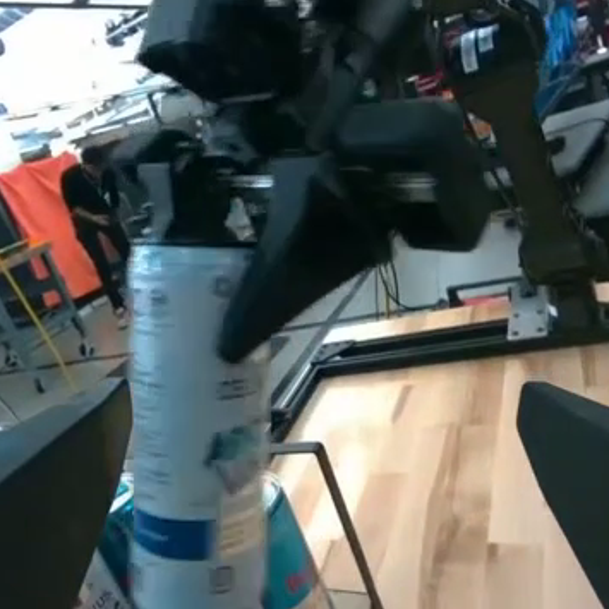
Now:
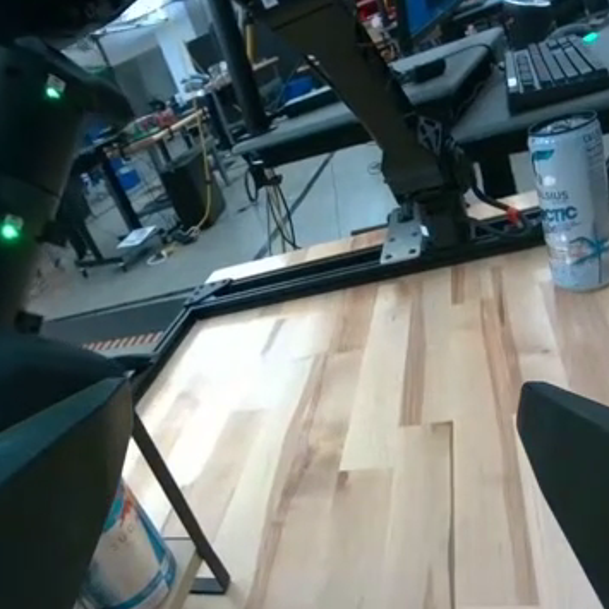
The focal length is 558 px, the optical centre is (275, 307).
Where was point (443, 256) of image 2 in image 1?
[571, 337]
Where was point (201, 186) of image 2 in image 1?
hidden
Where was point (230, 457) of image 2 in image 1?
[376, 517]
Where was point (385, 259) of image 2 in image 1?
[512, 336]
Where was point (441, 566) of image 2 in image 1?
out of view
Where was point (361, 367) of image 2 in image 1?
[497, 443]
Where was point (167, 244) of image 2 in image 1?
hidden
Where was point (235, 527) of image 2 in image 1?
[391, 584]
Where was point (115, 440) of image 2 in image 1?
on the gripper
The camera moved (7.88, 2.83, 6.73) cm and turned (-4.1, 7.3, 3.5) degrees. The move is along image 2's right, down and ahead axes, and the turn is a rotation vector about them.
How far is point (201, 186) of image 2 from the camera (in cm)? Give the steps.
In image 1: hidden, so can't triangulate
Estimated depth ~ 460.1 cm
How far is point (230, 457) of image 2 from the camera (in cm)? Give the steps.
In image 1: (376, 517)
Lens distortion: small
With the camera's turn undone = (376, 517) rotated by (4.1, -7.3, -3.5) degrees = (313, 466)
Parallax in x = 313 - 230 = 83 px
Pixels from centre = 313 - 275 = 38 px
Depth = (focal length * move right - pixels from centre * move ahead) / parallax = (558 * 7.88 - 38 * 6.73) / 83 = (4397.04 - 255.74) / 83 = 4141.3 / 83 = 49.9 cm
